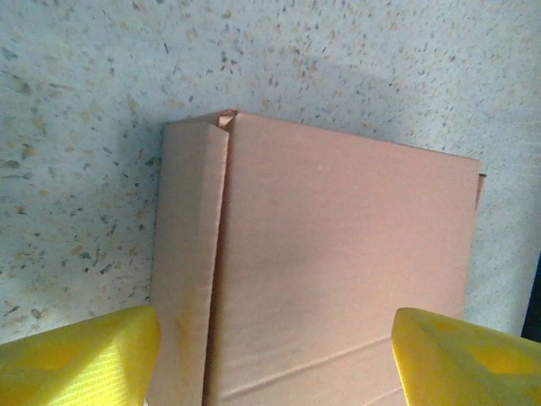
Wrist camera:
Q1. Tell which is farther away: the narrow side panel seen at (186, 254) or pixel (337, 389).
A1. Pixel (337, 389).

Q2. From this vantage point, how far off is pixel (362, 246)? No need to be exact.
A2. 12 cm.

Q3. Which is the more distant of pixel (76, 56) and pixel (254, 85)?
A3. Pixel (254, 85).

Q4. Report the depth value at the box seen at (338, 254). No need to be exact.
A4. 12 cm.

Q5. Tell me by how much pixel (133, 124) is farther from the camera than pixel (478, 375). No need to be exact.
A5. 5 cm.

